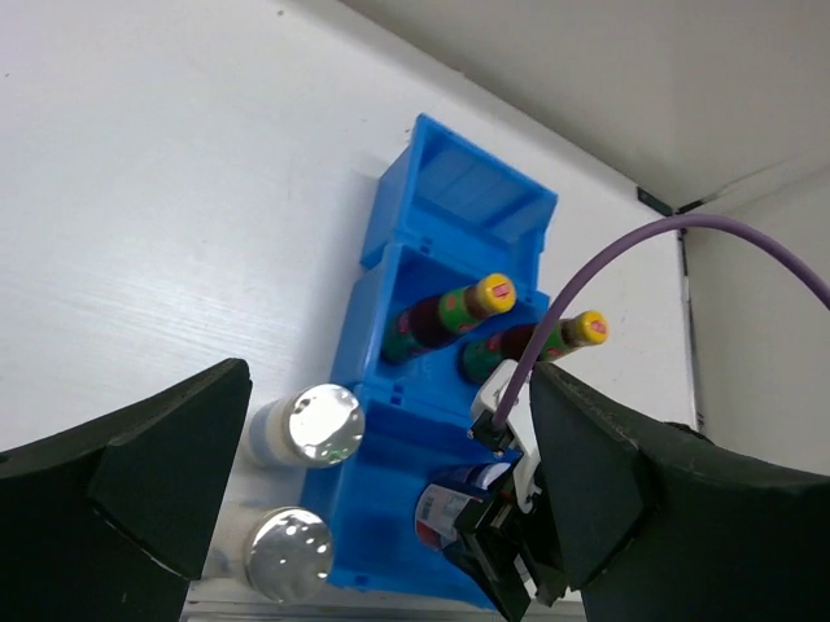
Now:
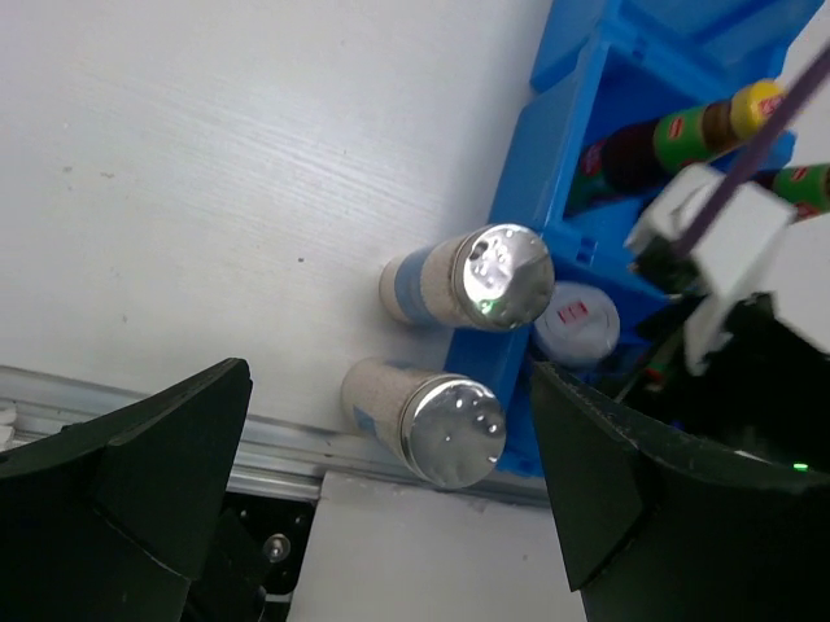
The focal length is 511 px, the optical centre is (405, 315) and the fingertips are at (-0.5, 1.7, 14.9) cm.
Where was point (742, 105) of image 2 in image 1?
[483, 290]
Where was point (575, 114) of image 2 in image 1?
[381, 294]
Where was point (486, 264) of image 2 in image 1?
[307, 416]
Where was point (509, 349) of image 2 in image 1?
[340, 480]
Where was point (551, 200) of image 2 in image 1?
[367, 359]
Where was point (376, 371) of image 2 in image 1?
[231, 512]
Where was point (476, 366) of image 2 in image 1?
[320, 497]
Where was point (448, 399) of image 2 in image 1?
[281, 528]
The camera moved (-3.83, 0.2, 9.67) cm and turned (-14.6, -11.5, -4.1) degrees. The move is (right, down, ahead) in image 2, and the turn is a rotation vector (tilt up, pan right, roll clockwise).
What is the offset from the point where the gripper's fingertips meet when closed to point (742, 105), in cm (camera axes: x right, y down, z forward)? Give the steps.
Same point in image 1: (483, 290)
Lens distortion: small
With the camera's turn undone = (483, 290) rotated by (14.6, 11.5, 4.1) degrees = (606, 160)
Disparity in x = 606 - 742 = -136 px
Pixels from centre = 606 - 405 = 201 px
Depth = (focal length * move right - pixels from centre * move ahead) / disparity = (511 * (-3.83) - 201 * 9.67) / (-136) = (-1957.13 - 1943.67) / (-136) = -3900.8 / (-136) = 28.7 cm
Right of the camera ~ 19.2 cm
Down from the camera ~ -12.0 cm
From the fingertips = (right, down, depth) - fingertips = (19.2, -12.0, 28.7) - (-0.5, 1.7, 14.9) = (19.7, -13.7, 13.8) cm
If I closed now, would that point be between the fingertips? no
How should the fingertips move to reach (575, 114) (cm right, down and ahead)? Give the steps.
Same point in image 1: (381, 294)
Lens distortion: small
With the camera's turn undone = (381, 294) rotated by (14.6, 11.5, 4.1) degrees = (493, 160)
Disparity in x = 493 - 575 = -82 px
Pixels from centre = 493 - 405 = 88 px
Depth = (focal length * move right - pixels from centre * move ahead) / disparity = (511 * (-3.83) - 88 * 9.67) / (-82) = (-1957.13 - 850.96) / (-82) = -2808.09 / (-82) = 34.2 cm
Right of the camera = (x - centre x) * depth / focal length = (575 - 405) * 34.2 / 511 = 11.4 cm
Down from the camera = (y - centre y) * depth / focal length = (114 - 315) * 34.2 / 511 = -13.5 cm
From the fingertips = (right, down, depth) - fingertips = (11.4, -13.5, 34.2) - (-0.5, 1.7, 14.9) = (11.9, -15.2, 19.3) cm
If I closed now, would that point be between the fingertips? no
